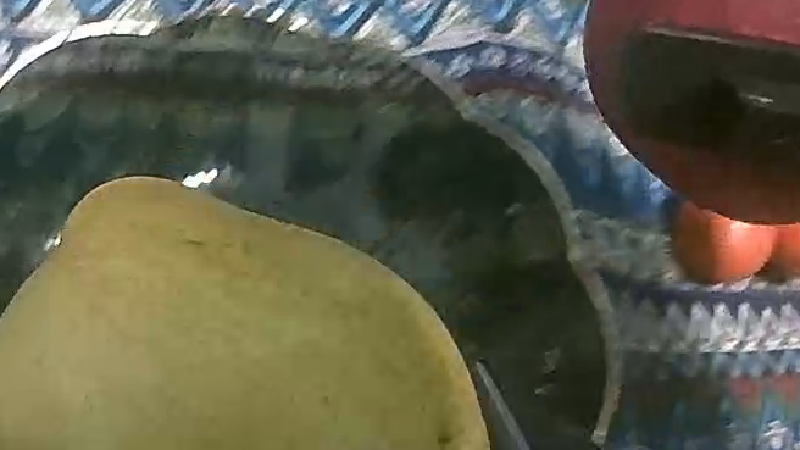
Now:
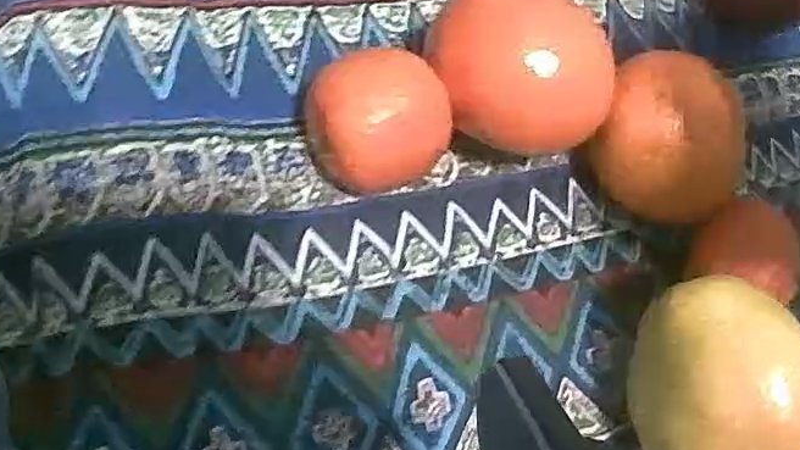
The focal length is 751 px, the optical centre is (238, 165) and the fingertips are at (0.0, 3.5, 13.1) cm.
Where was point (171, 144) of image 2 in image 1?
[601, 219]
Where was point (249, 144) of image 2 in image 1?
[640, 231]
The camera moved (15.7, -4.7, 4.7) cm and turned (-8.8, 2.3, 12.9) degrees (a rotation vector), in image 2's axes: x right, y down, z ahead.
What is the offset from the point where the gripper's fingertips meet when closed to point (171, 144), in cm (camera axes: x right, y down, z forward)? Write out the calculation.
Match in image 1: (601, 219)
Lens distortion: too large to triangulate
Depth ~ 24.1 cm
Right of the camera = (x - centre x) * depth / focal length = (171 - 238) * 24.1 / 751 = -2.2 cm
Down from the camera = (y - centre y) * depth / focal length = (144 - 165) * 24.1 / 751 = -0.7 cm
From the fingertips = (right, down, depth) - fingertips = (-2.2, -0.7, 24.1) - (0.0, 3.5, 13.1) = (-2.2, -4.2, 11.0) cm
Between the fingers? no
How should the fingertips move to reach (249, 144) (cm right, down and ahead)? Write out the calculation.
Match in image 1: (640, 231)
Lens distortion: too large to triangulate
Depth ~ 25.0 cm
Right of the camera = (x - centre x) * depth / focal length = (249 - 238) * 25.0 / 751 = 0.4 cm
Down from the camera = (y - centre y) * depth / focal length = (144 - 165) * 25.0 / 751 = -0.7 cm
From the fingertips = (right, down, depth) - fingertips = (0.4, -0.7, 25.0) - (0.0, 3.5, 13.1) = (0.4, -4.2, 11.9) cm
Between the fingers? no
